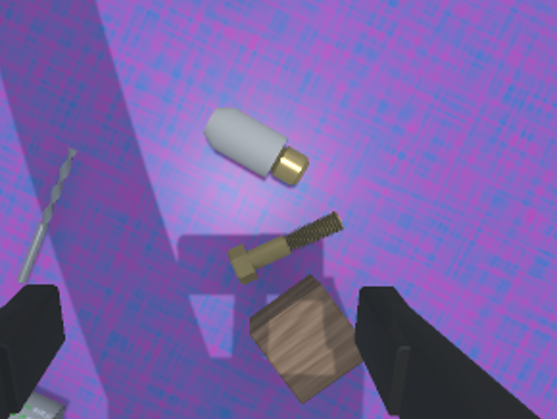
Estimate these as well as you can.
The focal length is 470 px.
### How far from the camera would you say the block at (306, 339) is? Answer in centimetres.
Close to 19.1 cm.

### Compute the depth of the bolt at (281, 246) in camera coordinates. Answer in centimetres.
21.4 cm, roughly.

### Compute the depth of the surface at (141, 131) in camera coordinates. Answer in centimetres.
Around 22.3 cm.

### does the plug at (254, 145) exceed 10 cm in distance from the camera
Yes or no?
yes

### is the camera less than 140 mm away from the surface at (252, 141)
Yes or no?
no

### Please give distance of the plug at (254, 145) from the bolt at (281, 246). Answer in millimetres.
Approximately 47 mm.

